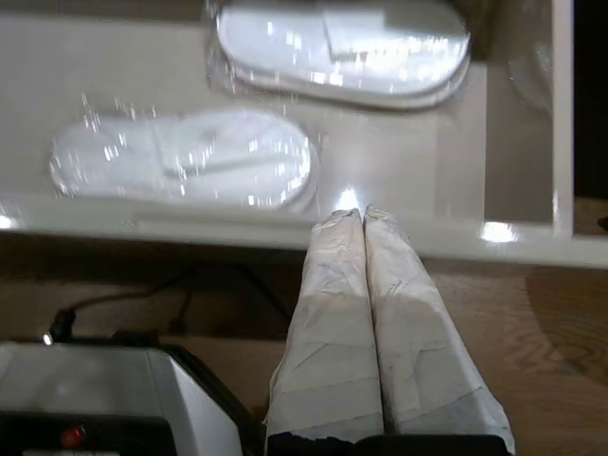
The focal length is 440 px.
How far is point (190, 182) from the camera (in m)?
0.434
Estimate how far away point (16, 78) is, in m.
0.485
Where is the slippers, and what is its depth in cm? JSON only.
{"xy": [183, 161], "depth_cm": 43.8}
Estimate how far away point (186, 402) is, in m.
0.592
